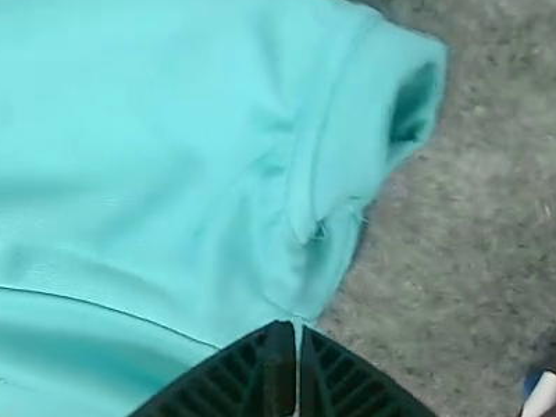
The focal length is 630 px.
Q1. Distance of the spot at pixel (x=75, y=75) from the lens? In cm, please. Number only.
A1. 18.5

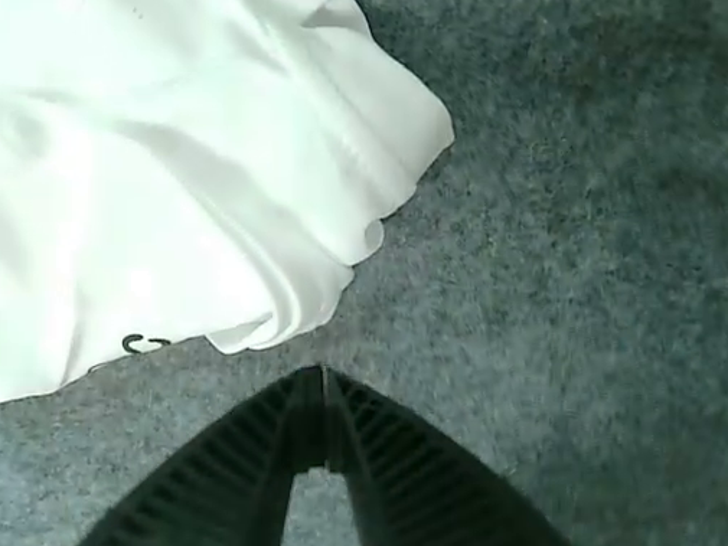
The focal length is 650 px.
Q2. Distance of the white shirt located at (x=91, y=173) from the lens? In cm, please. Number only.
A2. 17.4

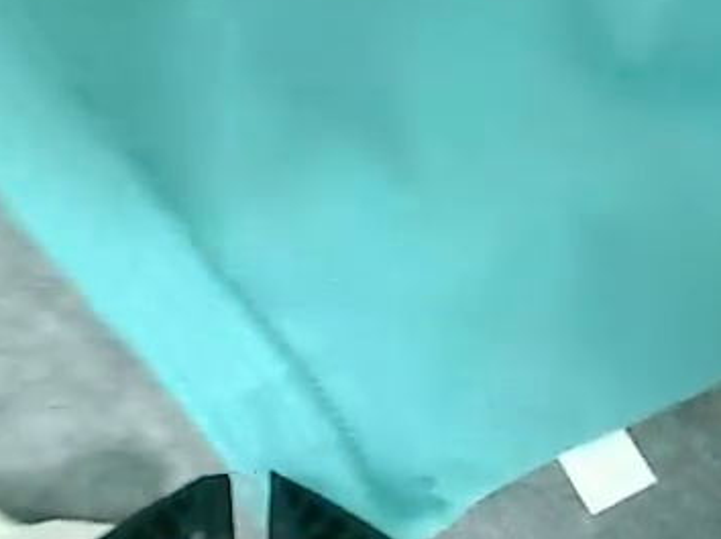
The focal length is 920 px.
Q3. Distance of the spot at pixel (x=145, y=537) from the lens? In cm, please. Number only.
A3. 11.1

